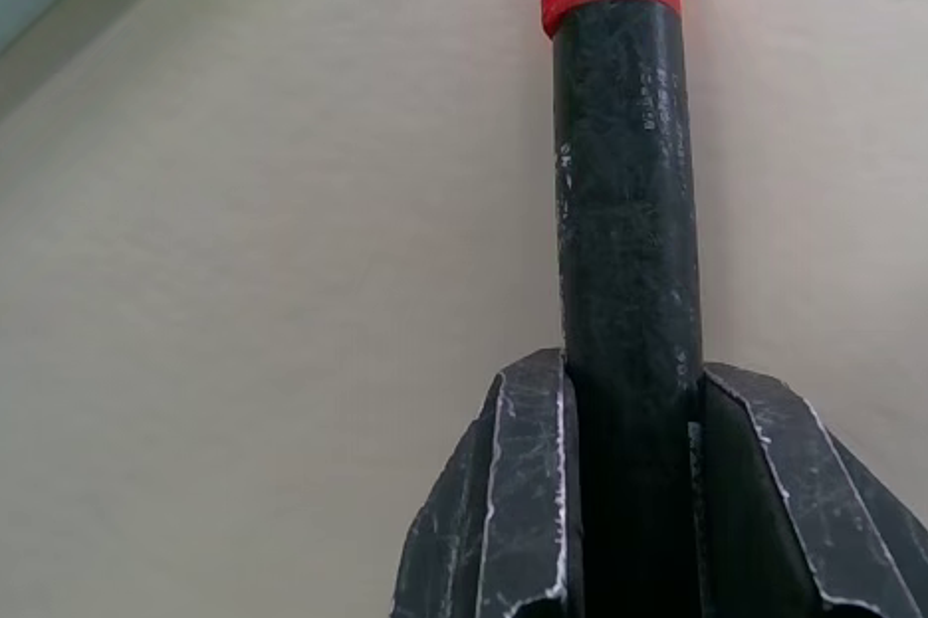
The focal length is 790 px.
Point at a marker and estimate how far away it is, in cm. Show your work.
Location: (611, 6)
Opposite edges: (561, 294), (699, 284)
Apparent size = √((699 - 561)² + (294 - 284)²) = 138 px
True size ≈ 1.6 cm
Distance = focal length × true size / apparent size = 790 × 1.6 / 138 = 9.2 cm
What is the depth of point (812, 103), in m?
0.11
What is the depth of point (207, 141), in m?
0.12
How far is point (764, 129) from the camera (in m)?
0.11
